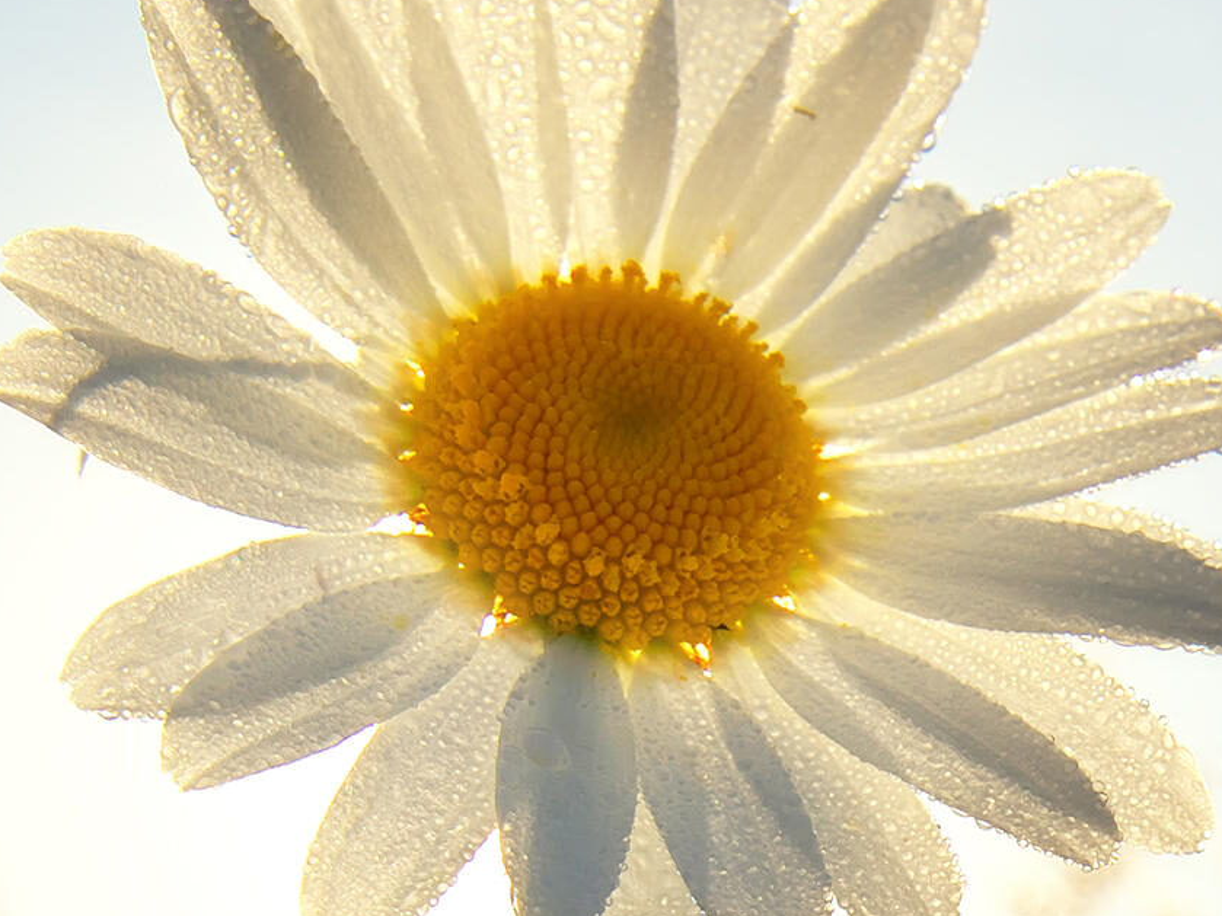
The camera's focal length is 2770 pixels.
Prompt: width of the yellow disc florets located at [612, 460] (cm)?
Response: 1.6 centimeters

